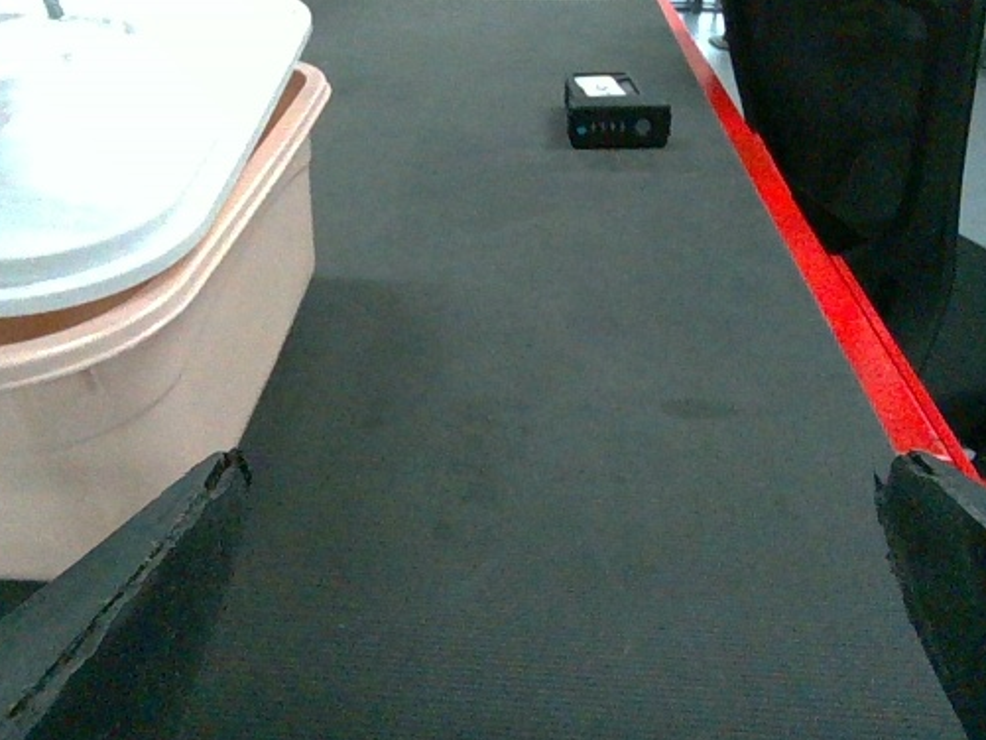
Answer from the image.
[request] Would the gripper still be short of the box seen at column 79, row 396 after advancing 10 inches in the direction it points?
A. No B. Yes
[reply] A
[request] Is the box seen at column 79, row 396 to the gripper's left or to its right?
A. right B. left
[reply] B
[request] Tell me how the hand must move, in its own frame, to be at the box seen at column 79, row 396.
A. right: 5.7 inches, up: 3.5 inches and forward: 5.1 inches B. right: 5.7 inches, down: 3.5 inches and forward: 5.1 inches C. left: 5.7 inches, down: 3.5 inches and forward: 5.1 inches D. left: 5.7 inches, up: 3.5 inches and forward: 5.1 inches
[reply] C
